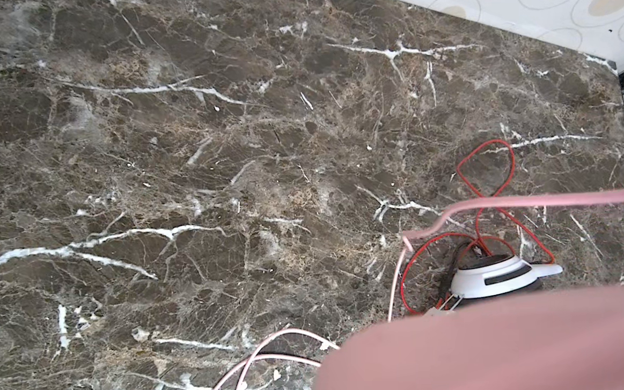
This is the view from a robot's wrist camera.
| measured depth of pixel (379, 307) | 450 mm |
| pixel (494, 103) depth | 599 mm |
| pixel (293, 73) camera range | 497 mm |
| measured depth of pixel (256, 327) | 399 mm |
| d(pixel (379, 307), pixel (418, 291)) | 61 mm |
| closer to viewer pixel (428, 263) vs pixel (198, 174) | Pixel (198, 174) |
